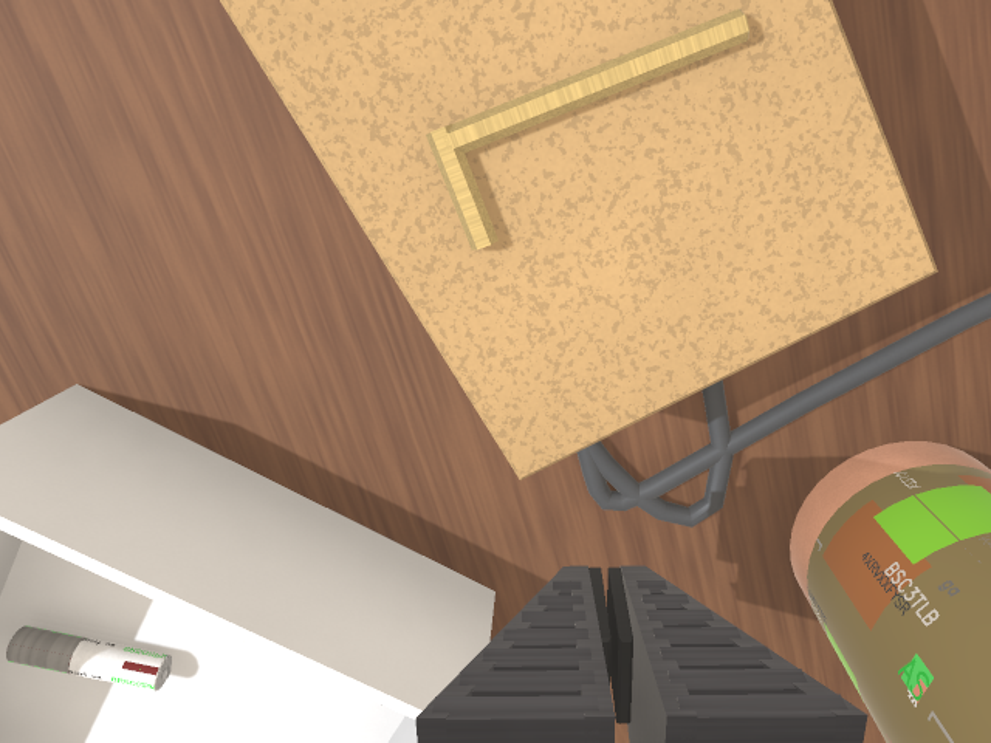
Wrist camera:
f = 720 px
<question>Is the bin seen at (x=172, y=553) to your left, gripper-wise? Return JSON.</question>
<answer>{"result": true}</answer>
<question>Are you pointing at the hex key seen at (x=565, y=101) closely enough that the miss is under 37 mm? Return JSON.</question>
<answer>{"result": false}</answer>
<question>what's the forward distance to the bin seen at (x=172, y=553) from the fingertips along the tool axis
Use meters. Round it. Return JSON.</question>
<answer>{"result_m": 0.04}</answer>
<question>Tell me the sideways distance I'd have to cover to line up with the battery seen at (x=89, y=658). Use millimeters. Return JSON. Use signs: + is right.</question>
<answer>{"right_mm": -144}</answer>
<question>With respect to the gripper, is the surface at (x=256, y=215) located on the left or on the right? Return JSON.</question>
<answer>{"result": "left"}</answer>
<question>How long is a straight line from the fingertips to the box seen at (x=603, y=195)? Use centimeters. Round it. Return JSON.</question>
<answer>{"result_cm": 7}</answer>
